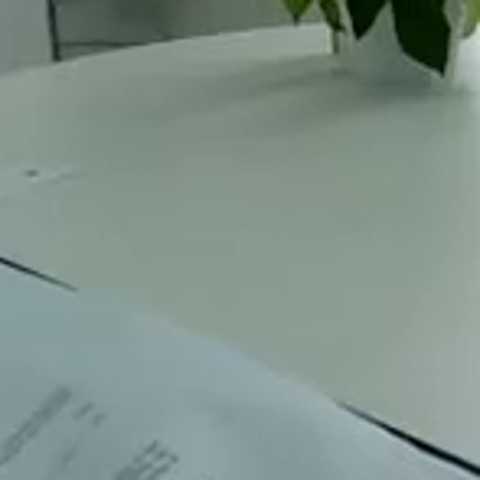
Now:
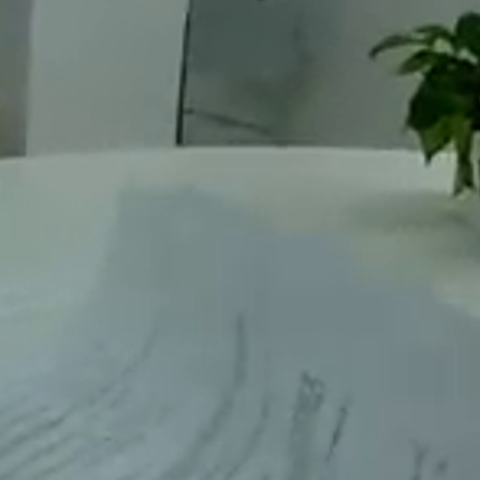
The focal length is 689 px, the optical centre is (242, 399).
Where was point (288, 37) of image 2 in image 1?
out of view
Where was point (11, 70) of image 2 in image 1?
out of view
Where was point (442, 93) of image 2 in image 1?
out of view
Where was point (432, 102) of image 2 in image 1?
out of view
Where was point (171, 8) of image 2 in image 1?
out of view
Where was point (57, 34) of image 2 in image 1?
out of view
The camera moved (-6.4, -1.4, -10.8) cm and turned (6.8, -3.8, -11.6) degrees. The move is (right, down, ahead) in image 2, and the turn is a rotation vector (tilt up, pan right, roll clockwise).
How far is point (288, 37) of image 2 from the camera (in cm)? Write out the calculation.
Same point in image 1: out of view, so can't triangulate
Depth by eye ≈ 292.1 cm
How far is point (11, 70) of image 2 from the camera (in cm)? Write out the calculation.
Same point in image 1: out of view, so can't triangulate
Depth by eye ≈ 250.8 cm
